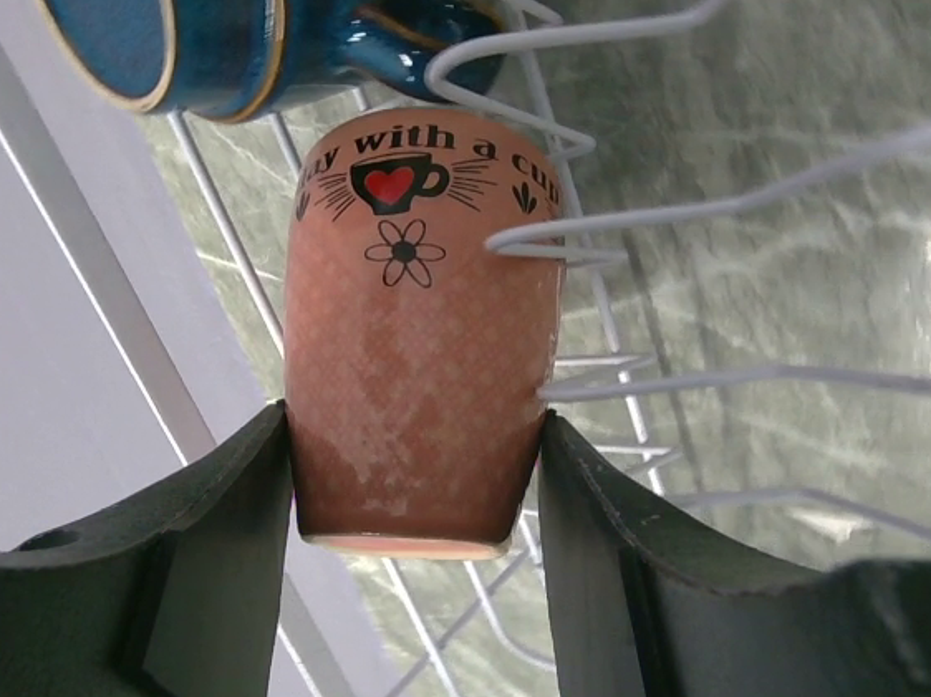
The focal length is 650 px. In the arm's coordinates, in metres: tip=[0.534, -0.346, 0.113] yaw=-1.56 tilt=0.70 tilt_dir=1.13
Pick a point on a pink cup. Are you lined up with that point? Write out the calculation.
Pink cup: at (419, 398)
Going straight down, the gripper lands at: (602, 283)
Gap right in the image ≈ 0.012 m (measured parallel to the ground, though from here the point appears left of the landing spot)
Gap up in the image ≈ 0.024 m (measured parallel to the ground, though from here the point appears below the landing spot)
Image right, in the arm's axes = (cos(yaw), sin(yaw)) = (cos(-1.56), sin(-1.56)) = (0.011, -1.000)
Image up, in the arm's axes = (-sin(yaw), cos(yaw)) = (1.000, 0.011)
Move = gap right * image right + gap up * image up = 0.012 * (0.011, -1.000) + 0.024 * (1.000, 0.011) = (0.024, -0.012) m
Target = tip + move = (0.534, -0.346) + (0.024, -0.012) = (0.558, -0.358) m
Length of the move = sqrt(0.024^2 + (-0.012)^2) = 0.027 m
Lined up (within 0.02 m)? 0.027 >= 0.02, so no
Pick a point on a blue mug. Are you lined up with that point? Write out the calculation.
Blue mug: at (188, 17)
Going straight down, the gripper lands at: (602, 283)
Gap right in the image ≈ -0.042 m
Gap up in the image ≈ 0.083 m
Image right, in the arm's axes = (cos(yaw), sin(yaw)) = (cos(-1.56), sin(-1.56)) = (0.011, -1.000)
Image up, in the arm's axes = (-sin(yaw), cos(yaw)) = (1.000, 0.011)
Move = gap right * image right + gap up * image up = -0.042 * (0.011, -1.000) + 0.083 * (1.000, 0.011) = (0.083, 0.043) m
Target = tip + move = (0.534, -0.346) + (0.083, 0.043) = (0.617, -0.303) m
Length of the move = sqrt(0.083^2 + 0.043^2) = 0.093 m
Lined up (within 0.02 m)? 0.093 >= 0.02, so no
